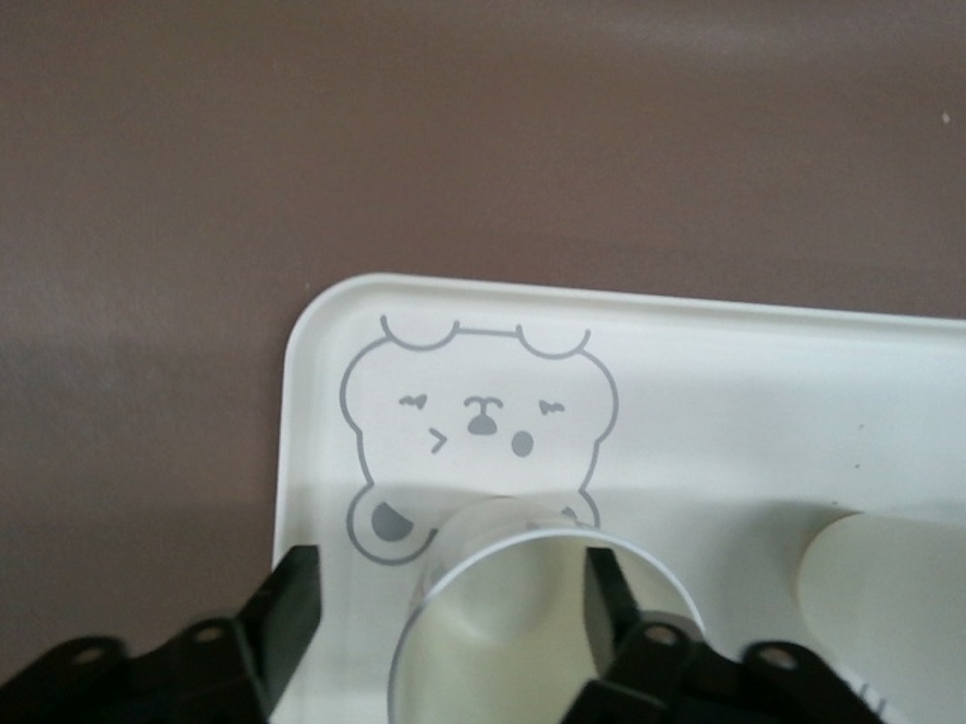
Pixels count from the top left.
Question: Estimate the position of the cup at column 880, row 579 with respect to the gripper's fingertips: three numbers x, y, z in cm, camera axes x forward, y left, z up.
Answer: (3.1, -14.3, -0.9)

